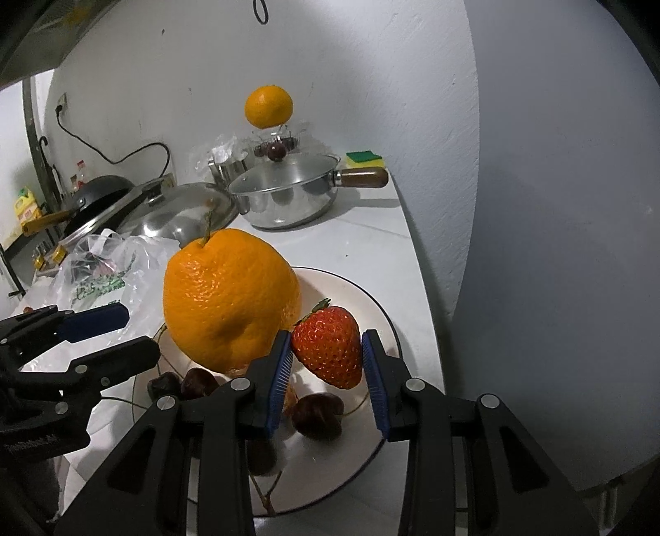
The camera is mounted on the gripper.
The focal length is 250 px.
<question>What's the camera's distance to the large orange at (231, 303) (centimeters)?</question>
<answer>12.0</answer>
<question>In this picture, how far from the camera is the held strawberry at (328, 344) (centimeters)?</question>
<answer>10.7</answer>
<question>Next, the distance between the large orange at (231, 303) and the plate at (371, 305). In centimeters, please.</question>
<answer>8.9</answer>
